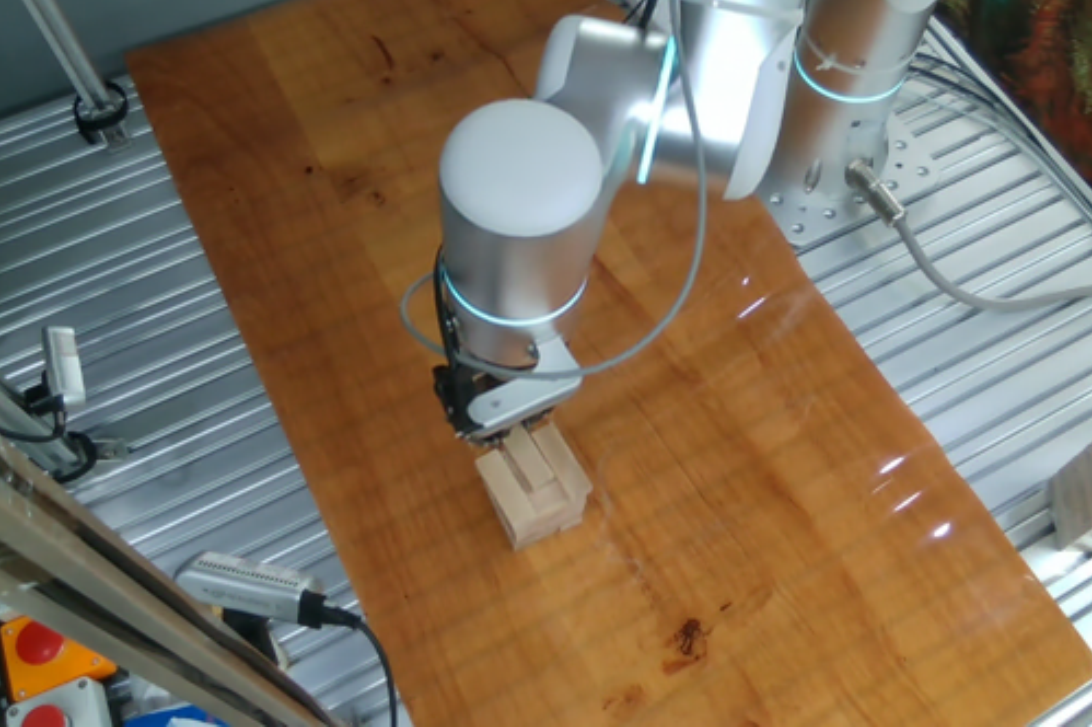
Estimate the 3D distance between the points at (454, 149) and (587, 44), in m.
0.15
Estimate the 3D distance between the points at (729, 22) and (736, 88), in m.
0.04
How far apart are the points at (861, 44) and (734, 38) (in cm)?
43.5
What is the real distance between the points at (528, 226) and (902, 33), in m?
0.60
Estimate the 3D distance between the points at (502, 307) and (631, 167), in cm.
12.2
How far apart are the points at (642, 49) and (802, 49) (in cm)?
49.4
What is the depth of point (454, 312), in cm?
69.4
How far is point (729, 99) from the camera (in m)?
0.64
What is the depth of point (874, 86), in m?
1.06
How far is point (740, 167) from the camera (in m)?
0.66
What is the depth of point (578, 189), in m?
0.55
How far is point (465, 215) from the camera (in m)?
0.56
